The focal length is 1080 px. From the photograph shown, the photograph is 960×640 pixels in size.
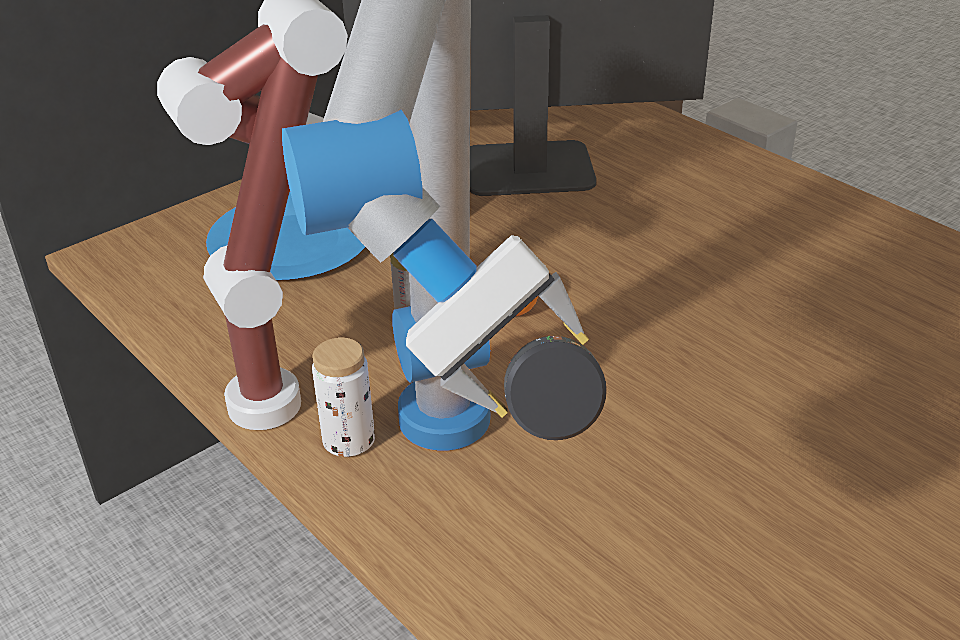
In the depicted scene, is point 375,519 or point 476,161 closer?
point 375,519

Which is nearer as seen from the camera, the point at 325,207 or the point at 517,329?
the point at 325,207

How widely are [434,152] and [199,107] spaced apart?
272 millimetres

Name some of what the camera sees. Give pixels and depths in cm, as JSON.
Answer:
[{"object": "can", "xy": [554, 388], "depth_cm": 90.2}]

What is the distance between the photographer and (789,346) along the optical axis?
4.861 feet

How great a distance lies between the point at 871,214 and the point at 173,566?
4.575 feet

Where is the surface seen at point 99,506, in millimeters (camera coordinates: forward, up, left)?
(2156, -372, 759)

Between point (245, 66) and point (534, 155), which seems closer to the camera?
point (245, 66)

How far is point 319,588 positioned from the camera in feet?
6.500

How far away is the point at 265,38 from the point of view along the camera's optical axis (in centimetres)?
113.4

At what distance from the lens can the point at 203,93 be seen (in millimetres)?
1147

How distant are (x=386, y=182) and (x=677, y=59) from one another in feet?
3.485

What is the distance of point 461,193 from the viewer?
3.690 feet

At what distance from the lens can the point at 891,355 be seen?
1.462 m

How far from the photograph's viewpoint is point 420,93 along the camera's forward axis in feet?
3.402

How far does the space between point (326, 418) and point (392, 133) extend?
1.706ft

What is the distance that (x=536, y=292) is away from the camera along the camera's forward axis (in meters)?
0.894

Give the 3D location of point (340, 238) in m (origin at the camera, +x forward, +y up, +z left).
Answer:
(1.713, 0.129, 0.221)
